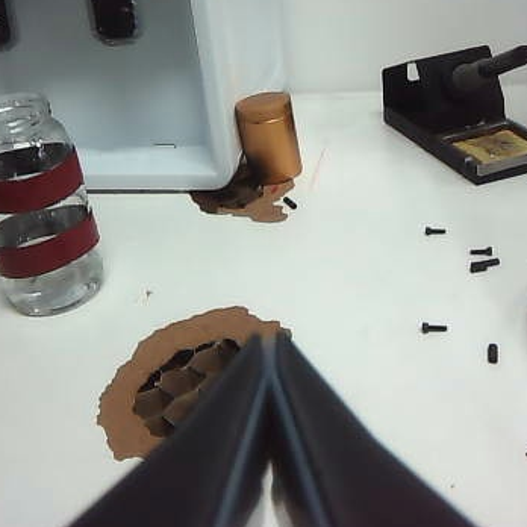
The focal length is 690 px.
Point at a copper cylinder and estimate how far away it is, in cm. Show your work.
Location: (265, 115)
Endpoints: (261, 94), (276, 182)
Size in pixels = sqrt((276 - 261)^2 + (182 - 94)^2) = 89 px
True size ≈ 7.5 cm
Distance = focal length * true size / size in pixels = 690 * 7.5 / 89 = 58.1 cm
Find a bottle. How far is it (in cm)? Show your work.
Location: (29, 194)
Endpoints: (6, 96), (59, 310)
Size in pixels = sqrt((59 - 6)^2 + (310 - 96)^2) = 220 px
True size ≈ 13.7 cm
Distance = focal length * true size / size in pixels = 690 * 13.7 / 220 = 43.0 cm
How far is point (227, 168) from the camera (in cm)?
56.1
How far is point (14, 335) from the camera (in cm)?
42.4
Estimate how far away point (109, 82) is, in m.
0.587
